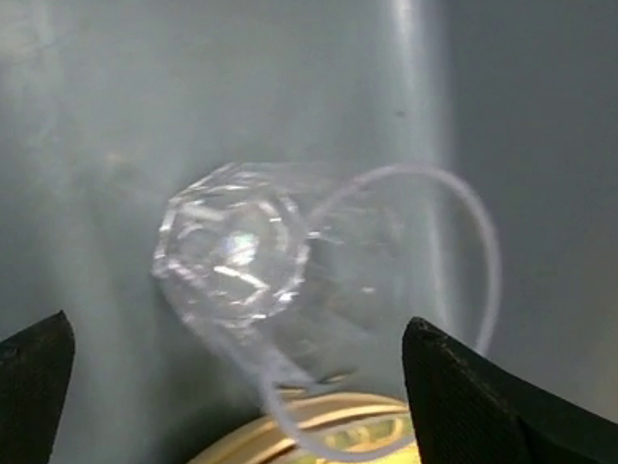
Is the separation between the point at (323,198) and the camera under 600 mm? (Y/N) Y
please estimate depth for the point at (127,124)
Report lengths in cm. 21.3 cm
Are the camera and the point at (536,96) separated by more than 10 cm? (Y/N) Y
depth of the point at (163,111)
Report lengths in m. 0.219 m
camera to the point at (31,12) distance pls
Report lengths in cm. 18.9 cm
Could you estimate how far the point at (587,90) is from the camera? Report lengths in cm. 22.3 cm
